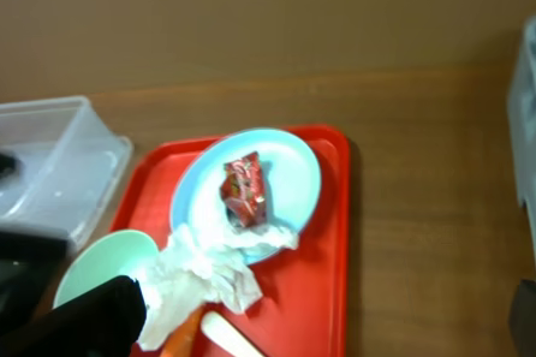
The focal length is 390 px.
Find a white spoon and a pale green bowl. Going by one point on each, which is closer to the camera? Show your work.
White spoon: pixel (219, 329), depth ≈ 37.0 cm
Pale green bowl: pixel (112, 257), depth ≈ 42.9 cm
Depths: 37.0 < 42.9
Closer to the camera: white spoon
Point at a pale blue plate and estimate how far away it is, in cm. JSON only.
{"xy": [287, 159], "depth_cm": 47.7}
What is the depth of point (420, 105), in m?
0.492
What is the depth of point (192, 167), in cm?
48.8
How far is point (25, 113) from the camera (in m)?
0.544
